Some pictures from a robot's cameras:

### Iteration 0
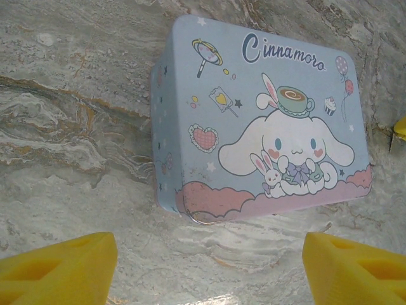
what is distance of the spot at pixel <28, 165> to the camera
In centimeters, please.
17.0


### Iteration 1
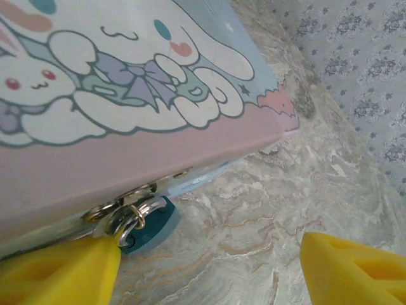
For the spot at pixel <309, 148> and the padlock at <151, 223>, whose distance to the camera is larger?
spot at pixel <309, 148>

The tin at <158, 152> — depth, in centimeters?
5.8

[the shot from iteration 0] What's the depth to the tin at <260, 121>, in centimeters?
16.8


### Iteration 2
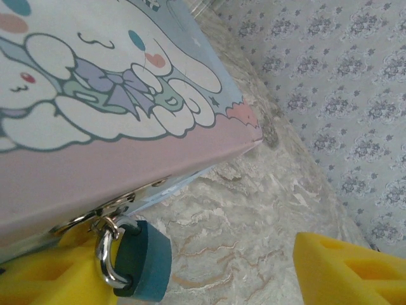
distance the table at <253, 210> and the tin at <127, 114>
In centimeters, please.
19.6

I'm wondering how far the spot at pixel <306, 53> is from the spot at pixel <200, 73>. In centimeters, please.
57.2

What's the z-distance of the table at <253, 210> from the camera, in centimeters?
23.4

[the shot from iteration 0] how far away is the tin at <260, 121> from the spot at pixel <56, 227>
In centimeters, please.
15.9

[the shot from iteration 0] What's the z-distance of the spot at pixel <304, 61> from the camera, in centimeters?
19.5

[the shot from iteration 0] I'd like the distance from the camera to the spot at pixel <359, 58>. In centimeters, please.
36.2

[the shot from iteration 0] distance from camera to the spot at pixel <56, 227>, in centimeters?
17.2

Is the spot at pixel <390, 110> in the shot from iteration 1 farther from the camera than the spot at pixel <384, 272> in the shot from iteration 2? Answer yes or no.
yes

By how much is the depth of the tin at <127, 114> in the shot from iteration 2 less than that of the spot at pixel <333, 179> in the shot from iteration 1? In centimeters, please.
25.1

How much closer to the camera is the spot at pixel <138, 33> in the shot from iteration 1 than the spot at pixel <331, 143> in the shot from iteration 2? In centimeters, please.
50.8

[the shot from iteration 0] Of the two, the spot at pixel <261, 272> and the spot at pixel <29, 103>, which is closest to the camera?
spot at pixel <29, 103>

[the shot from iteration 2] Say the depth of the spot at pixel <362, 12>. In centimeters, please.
52.0

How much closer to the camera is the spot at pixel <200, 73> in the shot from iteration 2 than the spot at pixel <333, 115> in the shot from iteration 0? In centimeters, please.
9.9

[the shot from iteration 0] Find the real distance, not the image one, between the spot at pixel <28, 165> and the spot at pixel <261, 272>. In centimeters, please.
21.7

